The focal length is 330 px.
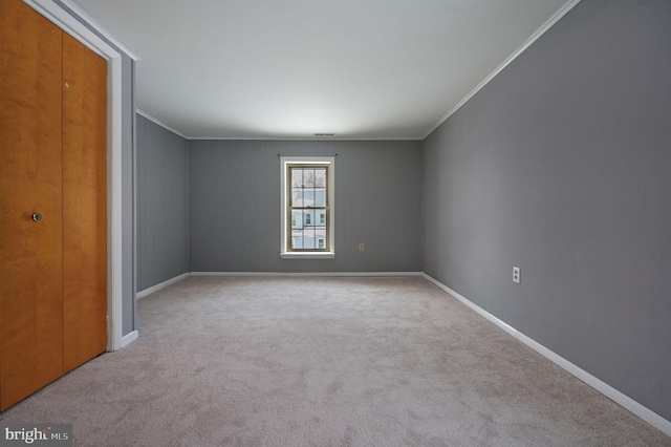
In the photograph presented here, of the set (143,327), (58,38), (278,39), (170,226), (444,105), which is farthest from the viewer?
(170,226)

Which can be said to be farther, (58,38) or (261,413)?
(58,38)

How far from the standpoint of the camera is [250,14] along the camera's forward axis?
2.19 meters

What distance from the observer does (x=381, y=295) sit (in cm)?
425

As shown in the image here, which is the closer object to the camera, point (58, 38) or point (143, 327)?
point (58, 38)

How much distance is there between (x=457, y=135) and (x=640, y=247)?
2.67 m

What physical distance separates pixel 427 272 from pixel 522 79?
3372 millimetres

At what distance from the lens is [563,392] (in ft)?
6.06

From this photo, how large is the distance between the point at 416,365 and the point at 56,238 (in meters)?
2.43

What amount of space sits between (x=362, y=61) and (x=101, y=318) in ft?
9.57

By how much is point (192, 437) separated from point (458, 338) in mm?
2074

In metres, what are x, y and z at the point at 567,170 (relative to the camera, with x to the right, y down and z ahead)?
(1.52, -0.35, 2.12)

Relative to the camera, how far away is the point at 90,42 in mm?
2258

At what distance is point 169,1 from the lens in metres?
2.07

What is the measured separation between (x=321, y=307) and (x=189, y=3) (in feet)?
9.61

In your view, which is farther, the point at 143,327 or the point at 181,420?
the point at 143,327

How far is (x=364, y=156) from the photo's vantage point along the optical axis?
5.68m

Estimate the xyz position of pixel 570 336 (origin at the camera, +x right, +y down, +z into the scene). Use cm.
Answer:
(151, 73, 210)

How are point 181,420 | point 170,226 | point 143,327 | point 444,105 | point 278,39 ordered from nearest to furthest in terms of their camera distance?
point 181,420, point 278,39, point 143,327, point 444,105, point 170,226

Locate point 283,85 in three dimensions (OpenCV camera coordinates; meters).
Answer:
(-0.54, -1.43, 3.37)

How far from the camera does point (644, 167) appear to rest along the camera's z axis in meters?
1.61

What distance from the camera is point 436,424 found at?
5.16 ft

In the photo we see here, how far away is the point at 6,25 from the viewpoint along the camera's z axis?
167cm
